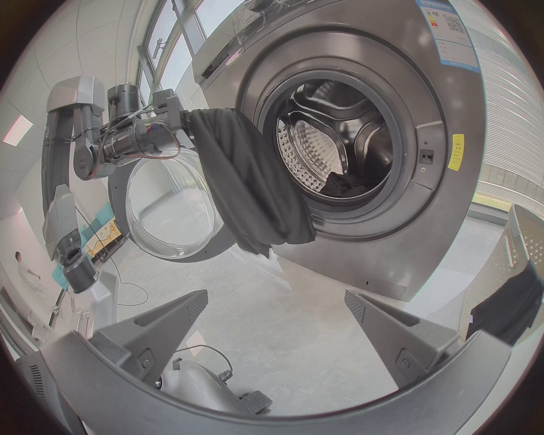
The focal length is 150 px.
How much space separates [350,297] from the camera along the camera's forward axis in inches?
3.44

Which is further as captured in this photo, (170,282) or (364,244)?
(170,282)

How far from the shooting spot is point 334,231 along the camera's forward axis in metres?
0.368

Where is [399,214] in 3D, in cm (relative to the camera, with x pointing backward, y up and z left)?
(-22.8, 0.5, -24.3)

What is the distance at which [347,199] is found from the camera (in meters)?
0.360

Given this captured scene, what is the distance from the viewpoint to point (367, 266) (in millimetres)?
356

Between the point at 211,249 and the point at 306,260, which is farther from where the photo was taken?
the point at 306,260

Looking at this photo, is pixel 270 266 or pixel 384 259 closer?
pixel 384 259

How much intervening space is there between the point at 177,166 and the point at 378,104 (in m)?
0.418

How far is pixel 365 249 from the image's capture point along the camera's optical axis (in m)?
0.327

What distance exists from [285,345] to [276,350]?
0.115ft

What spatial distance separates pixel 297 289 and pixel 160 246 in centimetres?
51.1

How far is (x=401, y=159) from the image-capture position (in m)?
0.176

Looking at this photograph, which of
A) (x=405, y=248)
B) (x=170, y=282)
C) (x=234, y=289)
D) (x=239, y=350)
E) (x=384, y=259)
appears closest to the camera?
(x=405, y=248)

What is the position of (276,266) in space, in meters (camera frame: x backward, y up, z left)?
(-0.661, -0.230, -0.018)

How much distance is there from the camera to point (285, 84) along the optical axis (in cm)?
20.9

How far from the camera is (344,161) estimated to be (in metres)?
0.491

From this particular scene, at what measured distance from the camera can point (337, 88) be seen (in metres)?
0.357

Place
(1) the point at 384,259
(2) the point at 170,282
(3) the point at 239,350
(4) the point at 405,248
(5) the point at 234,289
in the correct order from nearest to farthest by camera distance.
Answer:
(4) the point at 405,248 → (1) the point at 384,259 → (3) the point at 239,350 → (5) the point at 234,289 → (2) the point at 170,282

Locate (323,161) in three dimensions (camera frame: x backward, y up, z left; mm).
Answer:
(-536, 216, -200)

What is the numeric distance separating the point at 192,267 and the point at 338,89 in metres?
1.131

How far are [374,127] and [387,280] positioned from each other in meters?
0.465

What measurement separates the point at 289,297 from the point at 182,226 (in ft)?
1.485
